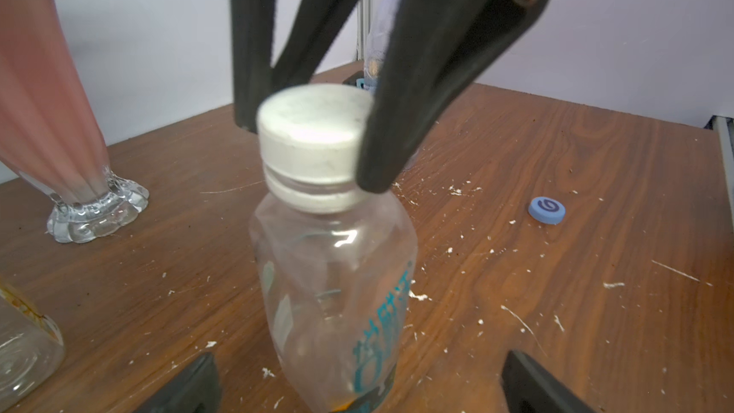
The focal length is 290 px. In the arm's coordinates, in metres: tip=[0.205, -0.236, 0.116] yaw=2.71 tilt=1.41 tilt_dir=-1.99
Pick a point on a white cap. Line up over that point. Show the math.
White cap: pixel (313, 126)
Going straight down, the gripper lands: below the picture
Gap right in the picture ≈ -0.009 m
Gap up in the picture ≈ 0.028 m
Picture right, in the arm's axes = (cos(yaw), sin(yaw)) = (cos(2.71), sin(2.71)) = (-0.908, 0.418)
Picture up, in the arm's axes = (-sin(yaw), cos(yaw)) = (-0.418, -0.908)
Move = gap right × picture right + gap up × picture up = -0.009 × (-0.908, 0.418) + 0.028 × (-0.418, -0.908) = (-0.004, -0.029) m
Target = tip + move = (0.205, -0.236) + (-0.004, -0.029) = (0.201, -0.265) m
Length of the move = √((-0.004)² + (-0.029)²) = 0.029 m
Lined up already (within 0.02 m)? 0.029 ≥ 0.02, so no
